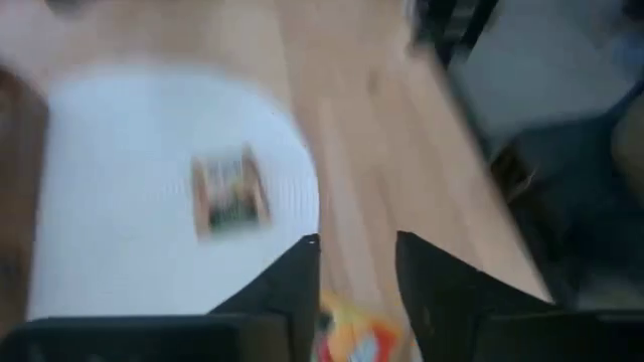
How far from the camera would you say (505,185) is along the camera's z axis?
30.6 cm

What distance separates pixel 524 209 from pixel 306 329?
0.291 metres

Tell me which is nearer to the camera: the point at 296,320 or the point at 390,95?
the point at 296,320

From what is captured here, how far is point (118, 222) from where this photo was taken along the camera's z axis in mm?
284

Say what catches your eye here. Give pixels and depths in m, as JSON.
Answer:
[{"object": "orange sachet", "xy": [351, 337], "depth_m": 0.242}]

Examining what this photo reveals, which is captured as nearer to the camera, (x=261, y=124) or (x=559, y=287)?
(x=559, y=287)

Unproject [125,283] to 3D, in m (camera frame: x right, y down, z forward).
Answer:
(-0.159, 0.079, 0.258)

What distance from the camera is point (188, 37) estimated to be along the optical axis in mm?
422

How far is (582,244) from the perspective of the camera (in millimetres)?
284

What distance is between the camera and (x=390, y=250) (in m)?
0.285

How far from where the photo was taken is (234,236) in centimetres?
28.2

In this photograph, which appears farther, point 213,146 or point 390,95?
point 390,95

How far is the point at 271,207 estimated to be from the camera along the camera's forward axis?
0.298m

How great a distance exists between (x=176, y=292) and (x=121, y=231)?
0.077m

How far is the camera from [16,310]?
0.768 feet

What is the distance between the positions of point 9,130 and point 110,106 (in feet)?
0.298

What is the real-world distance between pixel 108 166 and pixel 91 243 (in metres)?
0.080

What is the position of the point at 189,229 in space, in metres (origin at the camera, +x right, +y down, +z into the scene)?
(-0.118, 0.040, 0.284)
